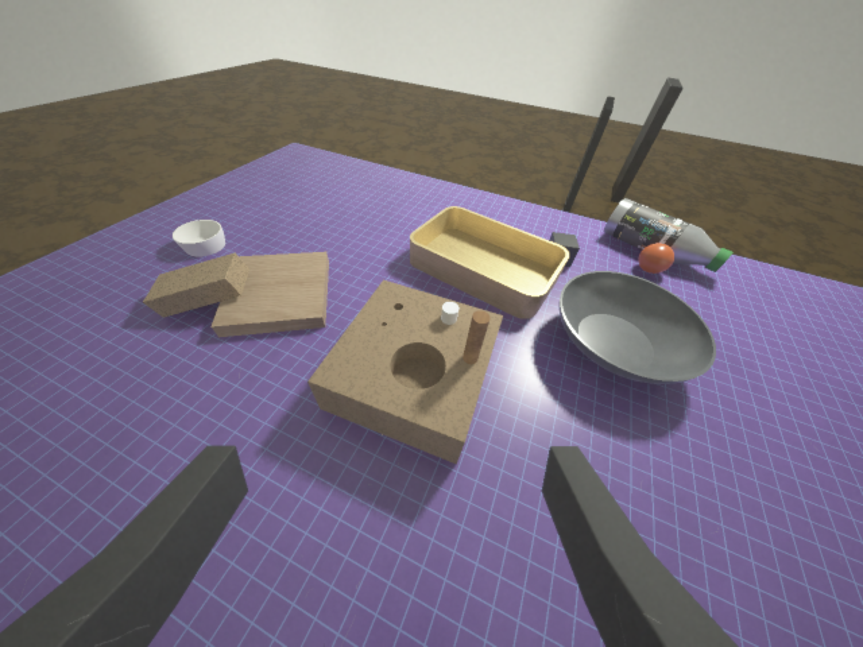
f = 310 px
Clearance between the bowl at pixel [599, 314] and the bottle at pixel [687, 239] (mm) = 122
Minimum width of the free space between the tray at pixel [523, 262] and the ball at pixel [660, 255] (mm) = 116
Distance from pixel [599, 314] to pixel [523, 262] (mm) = 120
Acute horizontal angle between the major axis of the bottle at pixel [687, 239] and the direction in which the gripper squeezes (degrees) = 45
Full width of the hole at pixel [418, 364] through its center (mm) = 46
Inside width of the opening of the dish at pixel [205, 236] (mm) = 52
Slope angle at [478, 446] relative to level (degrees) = 0
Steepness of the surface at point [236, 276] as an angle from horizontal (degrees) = 75
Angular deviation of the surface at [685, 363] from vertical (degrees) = 41
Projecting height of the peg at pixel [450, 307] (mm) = 15
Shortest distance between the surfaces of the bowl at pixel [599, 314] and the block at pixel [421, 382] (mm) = 62
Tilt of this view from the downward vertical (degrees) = 41
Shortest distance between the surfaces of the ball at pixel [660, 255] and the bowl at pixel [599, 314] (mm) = 80
